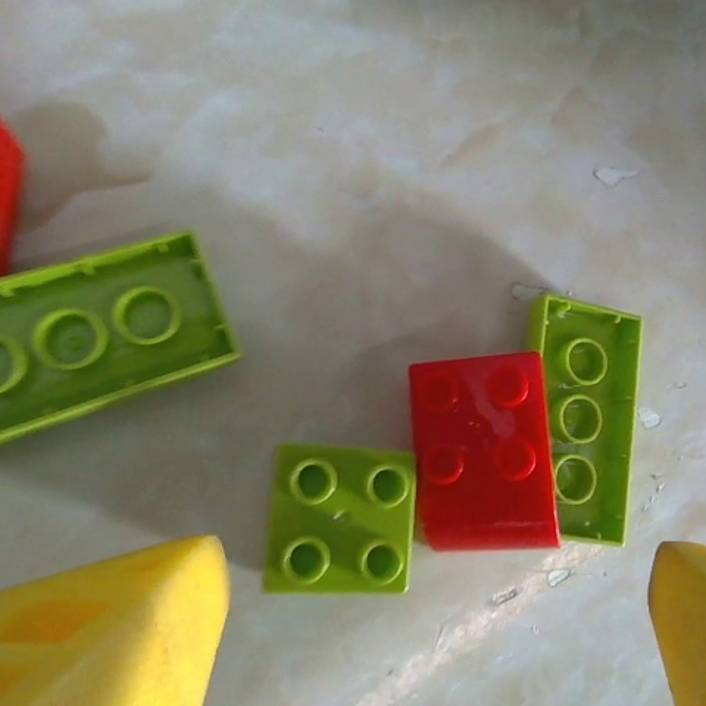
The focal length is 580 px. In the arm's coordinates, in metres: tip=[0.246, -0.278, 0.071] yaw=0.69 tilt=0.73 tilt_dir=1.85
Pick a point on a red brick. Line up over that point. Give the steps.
Red brick: pixel (481, 449)
Where the gripper would land: (385, 544)
Offset right in the picture ≈ 0.021 m
Offset up in the picture ≈ 0.020 m
Picture right, in the arm's axes = (cos(yaw), sin(yaw)) = (cos(0.69), sin(0.69)) = (0.771, 0.637)
Picture up, in the arm's axes = (-sin(yaw), cos(yaw)) = (-0.637, 0.771)
Move = offset right × picture right + offset up × picture up = 0.021 × (0.771, 0.637) + 0.020 × (-0.637, 0.771) = (0.003, 0.029) m
Goal = tip + move = (0.246, -0.278) + (0.003, 0.029) = (0.249, -0.249) m
Length of the move = √(0.003² + 0.029²) = 0.029 m
Lined up to begin with (within 0.02 m)? 0.029 ≥ 0.02, so no
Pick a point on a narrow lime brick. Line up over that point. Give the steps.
Narrow lime brick: pixel (584, 416)
Where the gripper would land: (385, 544)
Offset right in the picture ≈ 0.057 m
Offset up in the picture ≈ 0.031 m
Picture right, in the arm's axes = (cos(yaw), sin(yaw)) = (cos(0.69), sin(0.69)) = (0.771, 0.637)
Picture up, in the arm's axes = (-sin(yaw), cos(yaw)) = (-0.637, 0.771)
Move = offset right × picture right + offset up × picture up = 0.057 × (0.771, 0.637) + 0.031 × (-0.637, 0.771) = (0.024, 0.060) m
Goal = tip + move = (0.246, -0.278) + (0.024, 0.060) = (0.270, -0.218) m
Length of the move = √(0.024² + 0.060²) = 0.065 m
Lined up to begin with (within 0.02 m)? 0.065 ≥ 0.02, so no
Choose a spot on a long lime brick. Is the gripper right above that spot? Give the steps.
Long lime brick: pixel (84, 336)
Where the gripper would land: (385, 544)
Offset right in the picture ≈ -0.065 m
Offset up in the picture ≈ 0.043 m
Picture right, in the arm's axes = (cos(yaw), sin(yaw)) = (cos(0.69), sin(0.69)) = (0.771, 0.637)
Picture up, in the arm's axes = (-sin(yaw), cos(yaw)) = (-0.637, 0.771)
Move = offset right × picture right + offset up × picture up = -0.065 × (0.771, 0.637) + 0.043 × (-0.637, 0.771) = (-0.078, -0.008) m
Goal = tip + move = (0.246, -0.278) + (-0.078, -0.008) = (0.168, -0.286) m
Length of the move = √((-0.078)² + (-0.008)²) = 0.078 m
Lined up (within 0.02 m)? 0.078 ≥ 0.02, so no
